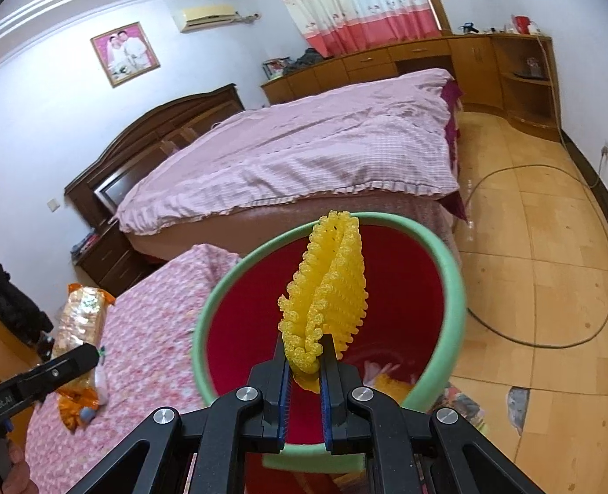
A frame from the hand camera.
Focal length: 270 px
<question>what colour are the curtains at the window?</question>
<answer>The curtains are pink and white.</answer>
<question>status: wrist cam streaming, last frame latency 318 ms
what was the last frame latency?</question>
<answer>The last frame latency was 318 ms.</answer>
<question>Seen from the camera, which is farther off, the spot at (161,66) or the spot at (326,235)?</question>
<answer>Comparing the spot at (326,235) and the spot at (161,66), the more distant object is the spot at (161,66).</answer>
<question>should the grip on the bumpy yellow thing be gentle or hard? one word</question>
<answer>Gentle</answer>
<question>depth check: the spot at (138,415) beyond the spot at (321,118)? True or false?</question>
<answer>false</answer>
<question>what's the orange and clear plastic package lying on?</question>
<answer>the pink patterned fabric</answer>
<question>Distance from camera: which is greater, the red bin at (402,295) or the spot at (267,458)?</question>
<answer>Of the two, the red bin at (402,295) and the spot at (267,458), the farther is the red bin at (402,295).</answer>
